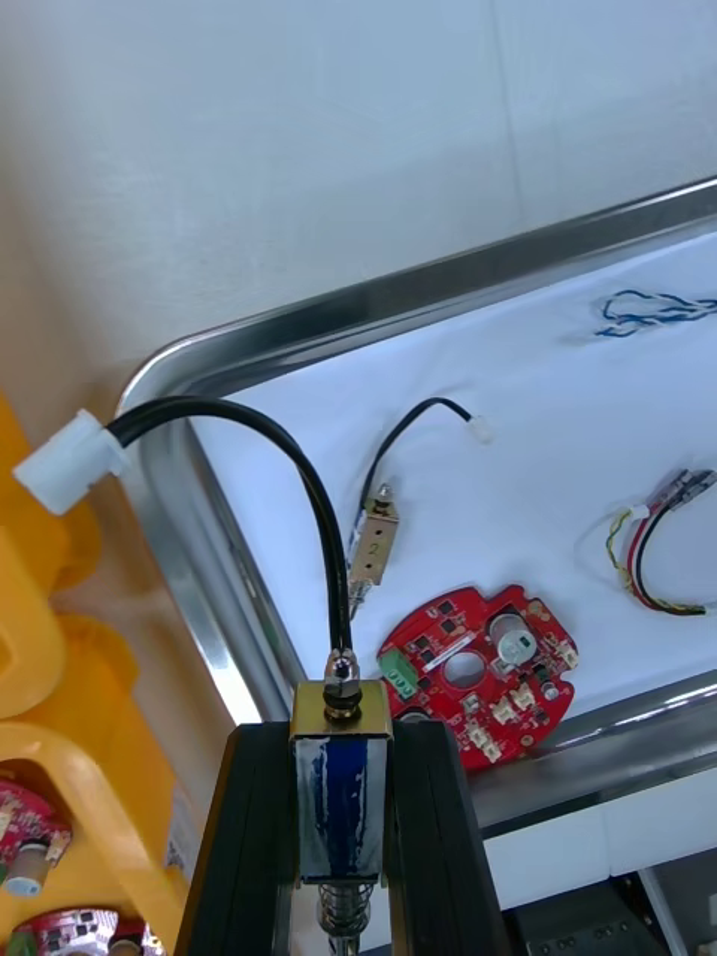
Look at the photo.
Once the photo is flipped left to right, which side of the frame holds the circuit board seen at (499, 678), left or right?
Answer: left
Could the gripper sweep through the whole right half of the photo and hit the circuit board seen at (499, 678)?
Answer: yes
